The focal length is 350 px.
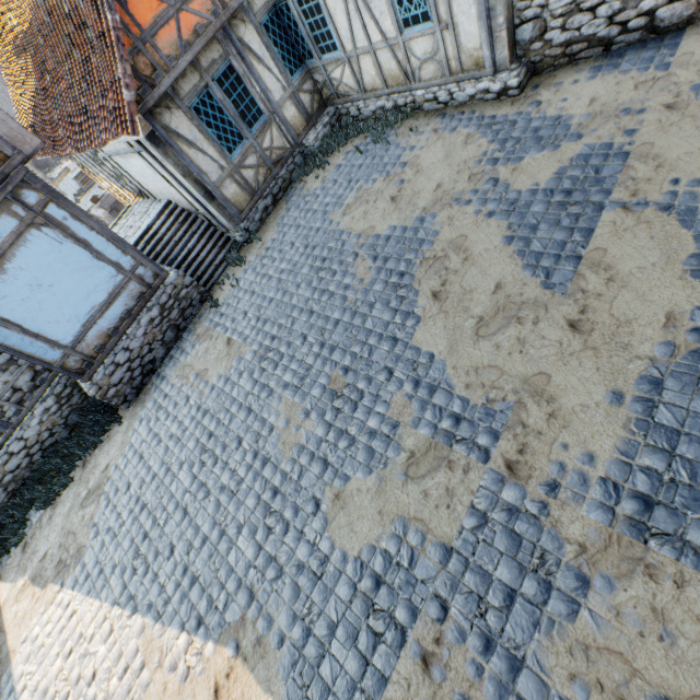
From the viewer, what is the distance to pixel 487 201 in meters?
6.12

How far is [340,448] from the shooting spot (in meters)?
5.23

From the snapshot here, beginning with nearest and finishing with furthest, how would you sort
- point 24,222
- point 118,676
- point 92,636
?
point 118,676 < point 92,636 < point 24,222

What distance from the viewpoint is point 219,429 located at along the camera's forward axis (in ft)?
21.6

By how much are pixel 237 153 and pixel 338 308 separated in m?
5.07

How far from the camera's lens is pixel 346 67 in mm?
8586

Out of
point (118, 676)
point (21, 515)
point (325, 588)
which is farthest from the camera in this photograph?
point (21, 515)

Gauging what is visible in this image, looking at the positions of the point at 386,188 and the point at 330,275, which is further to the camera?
the point at 386,188

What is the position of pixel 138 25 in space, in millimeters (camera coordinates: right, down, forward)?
(-3645, -5585, 6027)

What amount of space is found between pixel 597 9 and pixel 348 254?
5873 millimetres

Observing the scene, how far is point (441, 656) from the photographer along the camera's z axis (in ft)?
11.8

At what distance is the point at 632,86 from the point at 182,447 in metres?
10.2

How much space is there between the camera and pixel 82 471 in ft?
26.1

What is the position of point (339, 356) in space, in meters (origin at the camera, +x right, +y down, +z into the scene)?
(-0.18, 0.10, 6.06)

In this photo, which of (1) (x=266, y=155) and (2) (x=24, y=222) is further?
(1) (x=266, y=155)

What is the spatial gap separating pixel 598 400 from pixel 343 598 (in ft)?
12.5

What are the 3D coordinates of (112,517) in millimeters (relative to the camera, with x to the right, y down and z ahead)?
(-4633, 3270, 6816)

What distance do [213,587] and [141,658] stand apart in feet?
4.91

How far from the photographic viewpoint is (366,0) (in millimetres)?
7062

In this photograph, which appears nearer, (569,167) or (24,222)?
(569,167)

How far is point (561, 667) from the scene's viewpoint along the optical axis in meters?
3.18

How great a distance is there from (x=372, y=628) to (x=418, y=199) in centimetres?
694

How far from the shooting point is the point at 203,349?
7.98m
